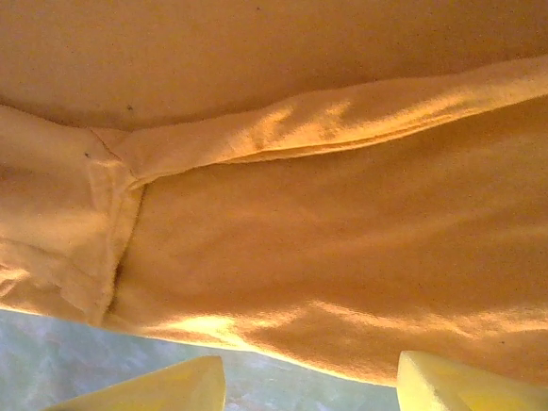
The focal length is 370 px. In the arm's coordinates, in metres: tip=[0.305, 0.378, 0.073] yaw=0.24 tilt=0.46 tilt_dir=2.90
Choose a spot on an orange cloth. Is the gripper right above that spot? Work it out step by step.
Orange cloth: pixel (334, 228)
Going straight down, the gripper lands at: (358, 303)
Error right in the image ~ -0.011 m
Error up in the image ~ 0.025 m
Image right, in the arm's axes = (cos(yaw), sin(yaw)) = (cos(0.24), sin(0.24)) = (0.971, 0.238)
Image up, in the arm's axes = (-sin(yaw), cos(yaw)) = (-0.238, 0.971)
Move = error right * image right + error up * image up = -0.011 * (0.971, 0.238) + 0.025 * (-0.238, 0.971) = (-0.017, 0.022) m
New position = tip + move = (0.305, 0.378) + (-0.017, 0.022) = (0.288, 0.400) m
Distance to move = sqrt((-0.017)**2 + 0.022**2) = 0.028 m
Lined up (within 0.02 m)? 0.028 >= 0.02, so no
